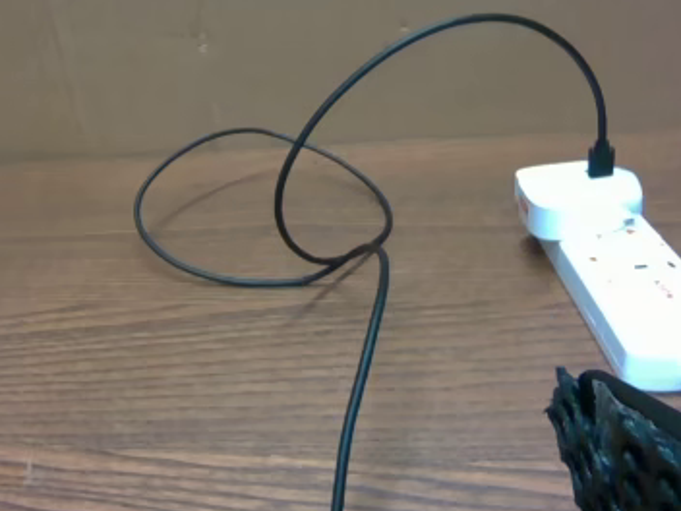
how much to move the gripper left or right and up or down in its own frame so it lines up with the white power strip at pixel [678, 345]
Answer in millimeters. right 201 mm, down 134 mm
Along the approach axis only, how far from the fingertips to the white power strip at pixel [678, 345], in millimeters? 171 mm
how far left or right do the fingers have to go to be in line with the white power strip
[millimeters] right 201 mm
